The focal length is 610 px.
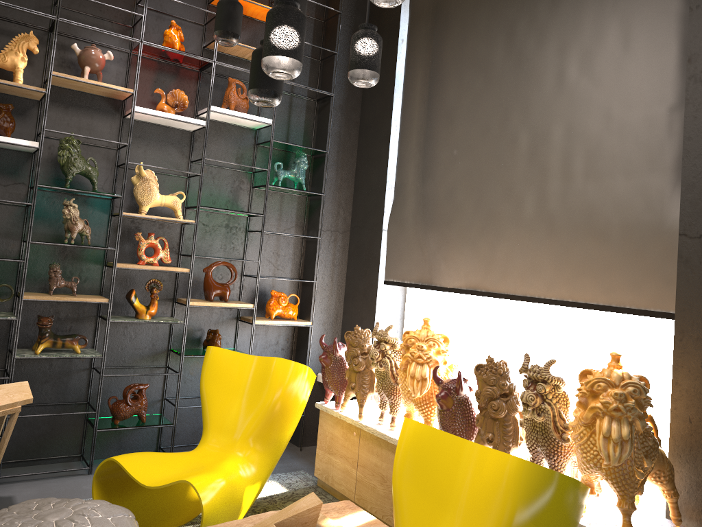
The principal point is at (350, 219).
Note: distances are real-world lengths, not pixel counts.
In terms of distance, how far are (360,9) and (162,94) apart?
1855 millimetres

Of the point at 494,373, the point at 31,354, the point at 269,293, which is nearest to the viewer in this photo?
the point at 494,373

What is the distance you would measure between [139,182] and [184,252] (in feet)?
2.08

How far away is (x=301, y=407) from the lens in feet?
10.9

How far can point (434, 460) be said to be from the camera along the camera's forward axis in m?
2.05

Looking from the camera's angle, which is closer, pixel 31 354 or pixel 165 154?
pixel 31 354

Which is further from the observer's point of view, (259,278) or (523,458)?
(259,278)

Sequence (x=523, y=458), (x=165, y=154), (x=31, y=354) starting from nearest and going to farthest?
(x=523, y=458) < (x=31, y=354) < (x=165, y=154)

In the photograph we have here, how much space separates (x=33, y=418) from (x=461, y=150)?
3.19m

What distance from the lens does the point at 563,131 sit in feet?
10.9

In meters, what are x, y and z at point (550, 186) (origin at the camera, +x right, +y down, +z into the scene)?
(1.10, -0.18, 3.36)

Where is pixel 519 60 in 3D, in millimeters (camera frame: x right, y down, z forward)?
(1014, -960, 3652)

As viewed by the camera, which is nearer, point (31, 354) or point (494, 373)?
point (494, 373)

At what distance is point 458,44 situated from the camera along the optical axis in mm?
4082

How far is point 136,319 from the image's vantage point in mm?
3958

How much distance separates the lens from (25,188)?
12.4 ft

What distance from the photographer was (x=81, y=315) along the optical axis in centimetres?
396

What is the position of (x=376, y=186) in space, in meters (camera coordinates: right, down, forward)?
(0.19, -0.26, 4.71)

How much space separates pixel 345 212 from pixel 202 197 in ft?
3.78

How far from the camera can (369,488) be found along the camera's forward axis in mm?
3377

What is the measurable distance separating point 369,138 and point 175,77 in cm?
154

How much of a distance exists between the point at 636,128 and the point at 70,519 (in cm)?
299

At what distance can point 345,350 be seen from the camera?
3621mm
